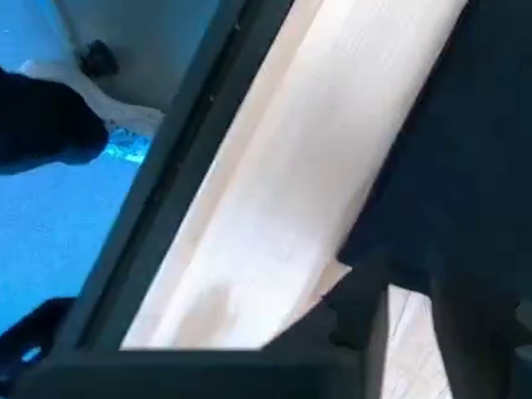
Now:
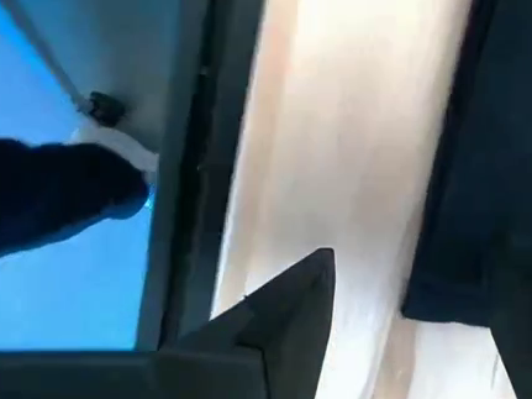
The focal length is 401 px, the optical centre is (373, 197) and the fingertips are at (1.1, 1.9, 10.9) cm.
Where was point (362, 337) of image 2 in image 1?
[298, 274]
